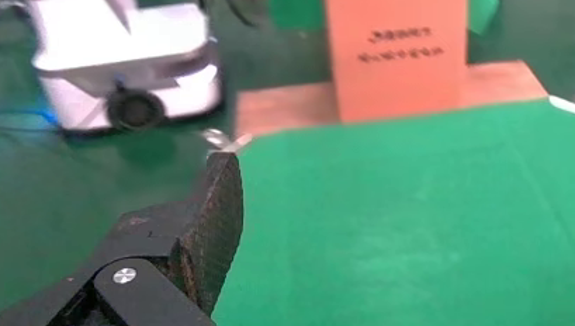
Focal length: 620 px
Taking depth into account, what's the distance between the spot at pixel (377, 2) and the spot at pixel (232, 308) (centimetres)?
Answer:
116.9 centimetres
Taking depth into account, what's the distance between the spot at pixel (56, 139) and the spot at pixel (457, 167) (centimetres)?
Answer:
184.0 centimetres
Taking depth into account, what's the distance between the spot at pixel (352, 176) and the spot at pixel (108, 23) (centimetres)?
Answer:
151.7 centimetres
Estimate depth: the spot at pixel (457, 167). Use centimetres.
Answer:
85.3 centimetres
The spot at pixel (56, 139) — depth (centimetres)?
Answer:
236.5 centimetres
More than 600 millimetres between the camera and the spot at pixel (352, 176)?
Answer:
yes
